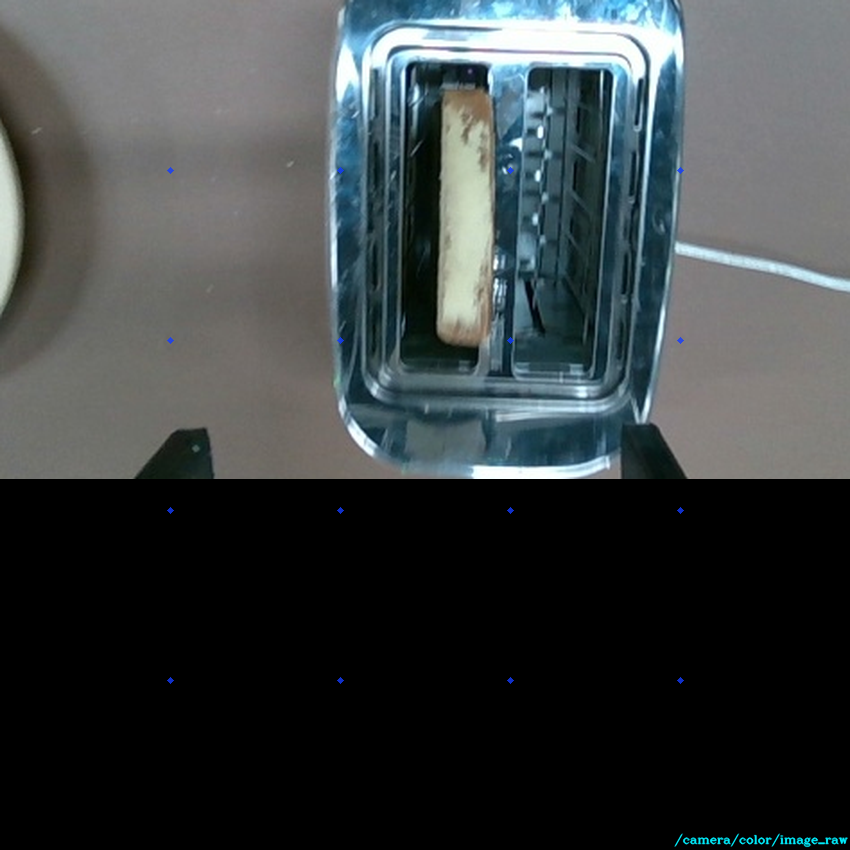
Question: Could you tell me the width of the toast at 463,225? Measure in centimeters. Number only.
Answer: 2.1

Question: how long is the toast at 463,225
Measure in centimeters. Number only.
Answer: 10.5

